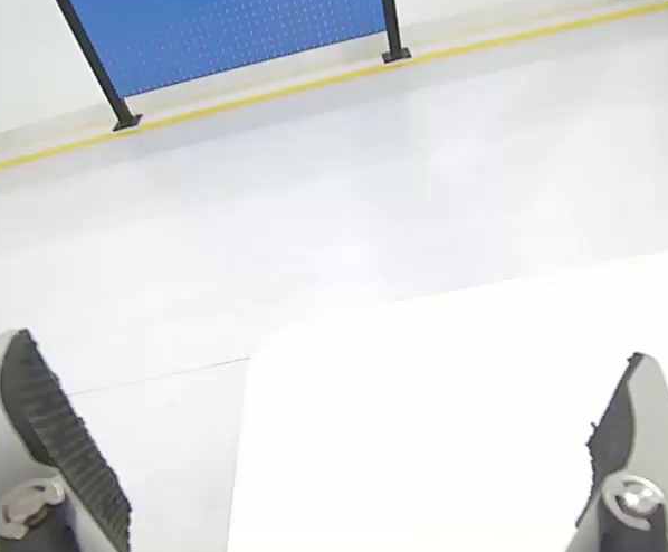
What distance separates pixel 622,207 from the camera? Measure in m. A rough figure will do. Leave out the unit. 1.5
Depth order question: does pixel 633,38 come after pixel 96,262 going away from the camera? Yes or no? Yes.
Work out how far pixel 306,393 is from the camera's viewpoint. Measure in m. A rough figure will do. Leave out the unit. 0.4
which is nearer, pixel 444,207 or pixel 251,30 pixel 444,207
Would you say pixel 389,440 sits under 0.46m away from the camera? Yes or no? Yes.
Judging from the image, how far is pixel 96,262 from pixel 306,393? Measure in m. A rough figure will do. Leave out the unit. 1.7
